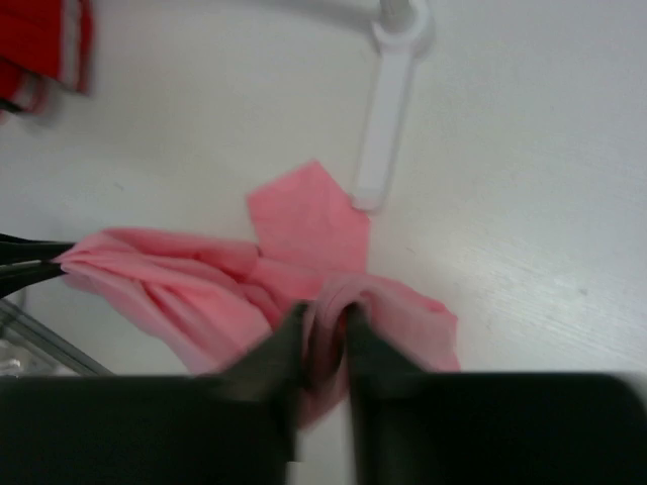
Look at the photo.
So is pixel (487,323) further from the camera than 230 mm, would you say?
Yes

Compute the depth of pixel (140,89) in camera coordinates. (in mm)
Around 494 mm

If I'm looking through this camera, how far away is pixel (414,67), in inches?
Around 15.5 in

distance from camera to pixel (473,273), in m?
Around 0.360 m

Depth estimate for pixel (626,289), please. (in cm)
Around 32.3 cm

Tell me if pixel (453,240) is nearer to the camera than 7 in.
No

